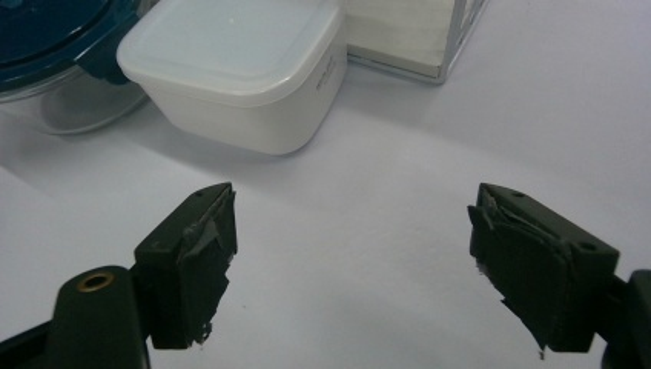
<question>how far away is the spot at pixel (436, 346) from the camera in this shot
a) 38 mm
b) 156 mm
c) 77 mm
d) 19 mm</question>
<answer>b</answer>
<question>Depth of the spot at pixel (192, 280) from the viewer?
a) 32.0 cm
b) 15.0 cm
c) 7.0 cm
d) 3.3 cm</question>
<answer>c</answer>
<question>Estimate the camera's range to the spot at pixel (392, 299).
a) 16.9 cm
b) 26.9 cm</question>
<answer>a</answer>
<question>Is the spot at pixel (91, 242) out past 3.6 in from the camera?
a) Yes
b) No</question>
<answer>a</answer>
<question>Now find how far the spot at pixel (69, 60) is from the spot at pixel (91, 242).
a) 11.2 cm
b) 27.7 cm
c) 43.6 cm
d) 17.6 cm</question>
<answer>a</answer>
